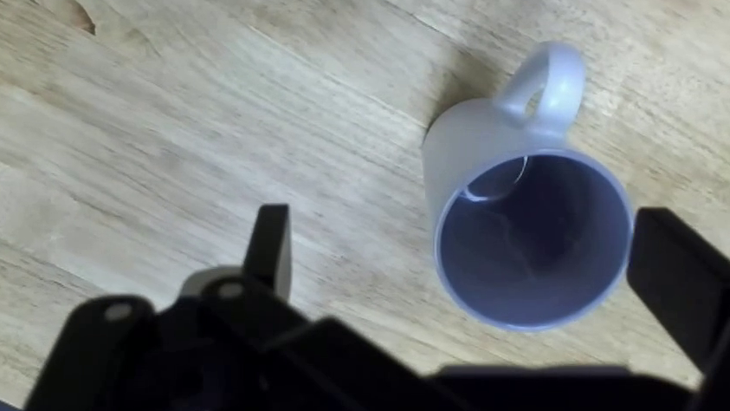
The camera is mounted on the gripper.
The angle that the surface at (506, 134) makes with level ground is 86°.
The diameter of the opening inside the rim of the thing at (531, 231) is 78 millimeters.
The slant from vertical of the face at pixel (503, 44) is 90°.
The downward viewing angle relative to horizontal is 67°.
